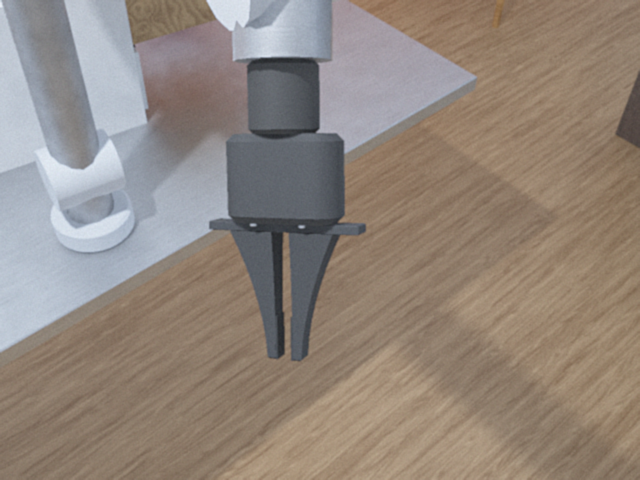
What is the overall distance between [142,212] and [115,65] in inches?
8.96

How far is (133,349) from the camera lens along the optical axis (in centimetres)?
188.2

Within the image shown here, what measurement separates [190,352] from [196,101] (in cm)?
79.1

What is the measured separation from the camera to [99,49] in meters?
1.11

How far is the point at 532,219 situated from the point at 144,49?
1276 millimetres

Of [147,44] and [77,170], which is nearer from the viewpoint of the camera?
[77,170]

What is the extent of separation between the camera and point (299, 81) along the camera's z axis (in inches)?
18.74

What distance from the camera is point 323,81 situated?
1.32 meters

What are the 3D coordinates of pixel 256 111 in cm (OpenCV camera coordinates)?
(-4.0, -8.0, 48.3)

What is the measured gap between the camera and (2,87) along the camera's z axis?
1.07 metres

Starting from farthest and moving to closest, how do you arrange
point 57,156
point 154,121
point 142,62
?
point 142,62 > point 154,121 > point 57,156

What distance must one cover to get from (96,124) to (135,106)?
2.61 inches

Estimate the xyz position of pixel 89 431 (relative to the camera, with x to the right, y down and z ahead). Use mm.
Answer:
(-517, 430, 1730)

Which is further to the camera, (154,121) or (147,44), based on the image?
(147,44)

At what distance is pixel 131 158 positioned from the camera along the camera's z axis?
3.872 feet

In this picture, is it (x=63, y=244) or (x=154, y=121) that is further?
(x=154, y=121)

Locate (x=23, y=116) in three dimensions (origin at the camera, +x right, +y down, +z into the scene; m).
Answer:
(-0.428, -0.178, 1.112)

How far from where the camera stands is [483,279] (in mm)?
2056

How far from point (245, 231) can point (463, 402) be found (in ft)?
4.59

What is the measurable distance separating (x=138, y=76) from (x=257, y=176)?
2.466 ft

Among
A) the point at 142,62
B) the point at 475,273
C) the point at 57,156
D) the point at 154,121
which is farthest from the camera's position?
the point at 475,273

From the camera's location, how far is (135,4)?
3.659 feet

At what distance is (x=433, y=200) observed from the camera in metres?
2.26
